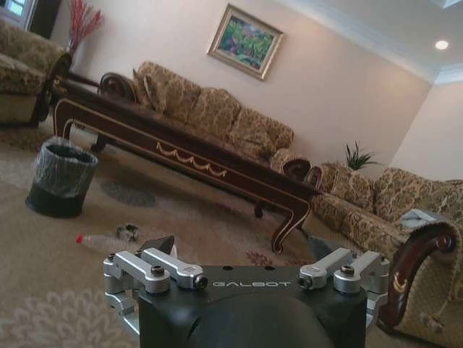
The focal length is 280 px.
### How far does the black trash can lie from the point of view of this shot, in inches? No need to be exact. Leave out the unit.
45

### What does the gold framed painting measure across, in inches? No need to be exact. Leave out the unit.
31

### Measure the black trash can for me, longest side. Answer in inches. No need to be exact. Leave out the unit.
13

